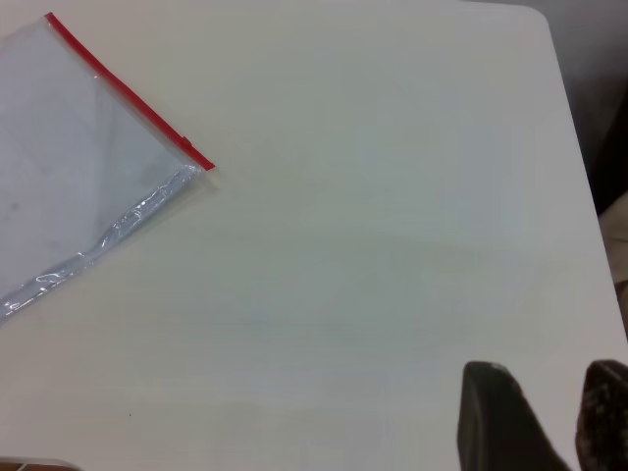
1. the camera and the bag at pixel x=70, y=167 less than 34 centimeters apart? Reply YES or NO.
NO.
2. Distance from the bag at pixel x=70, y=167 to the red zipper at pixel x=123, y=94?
10.0 centimeters.
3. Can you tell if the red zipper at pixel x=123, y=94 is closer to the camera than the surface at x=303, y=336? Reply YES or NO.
NO.
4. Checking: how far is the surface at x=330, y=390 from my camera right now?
47.7 centimeters.
